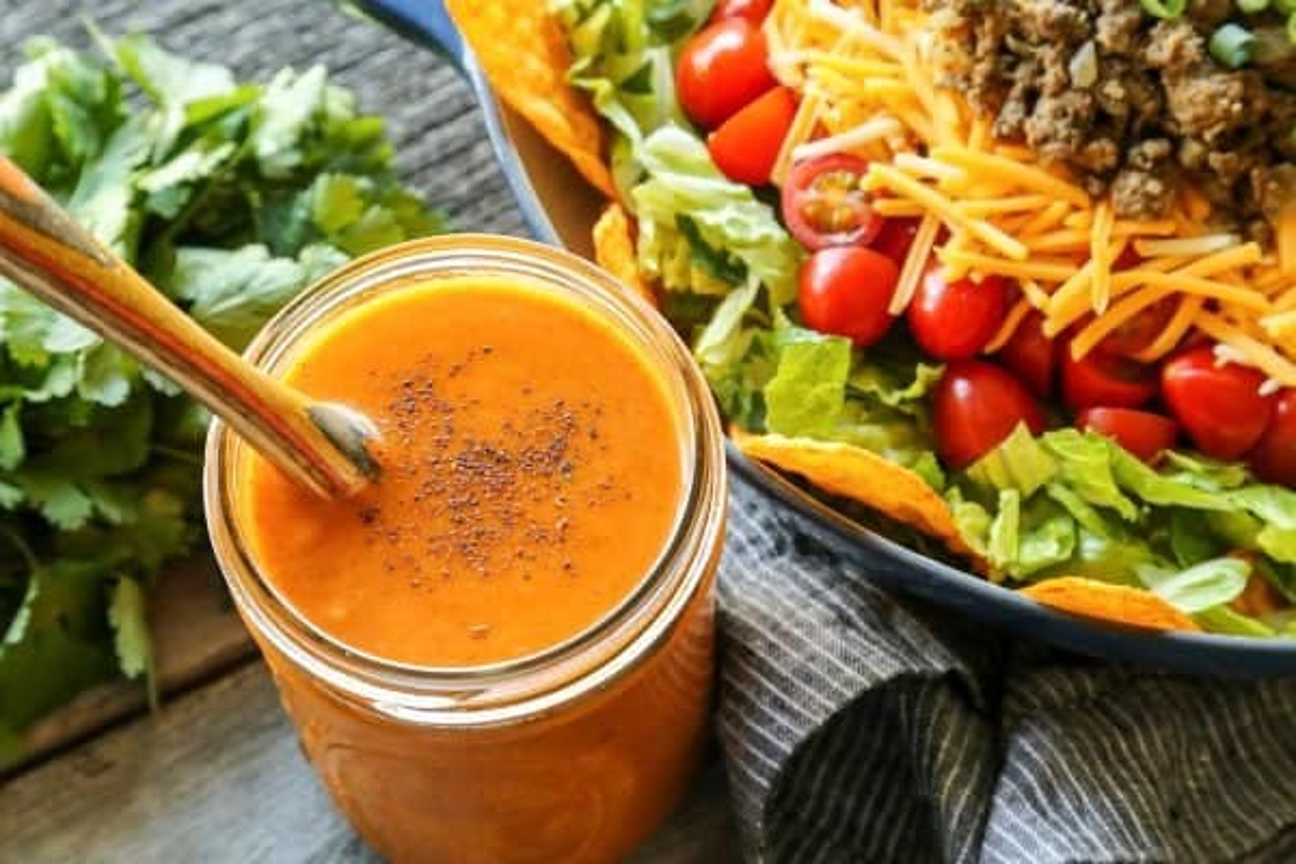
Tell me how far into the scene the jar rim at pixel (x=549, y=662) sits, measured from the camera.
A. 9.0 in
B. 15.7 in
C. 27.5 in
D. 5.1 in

B

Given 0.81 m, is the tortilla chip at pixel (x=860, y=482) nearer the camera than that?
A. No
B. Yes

B

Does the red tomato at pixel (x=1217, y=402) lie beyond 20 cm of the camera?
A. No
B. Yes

B

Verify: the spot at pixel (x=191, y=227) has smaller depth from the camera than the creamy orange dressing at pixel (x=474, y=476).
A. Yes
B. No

B

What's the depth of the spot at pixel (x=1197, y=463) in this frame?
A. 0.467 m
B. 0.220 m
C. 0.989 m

A

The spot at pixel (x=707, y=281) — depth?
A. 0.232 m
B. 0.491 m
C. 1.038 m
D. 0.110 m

B

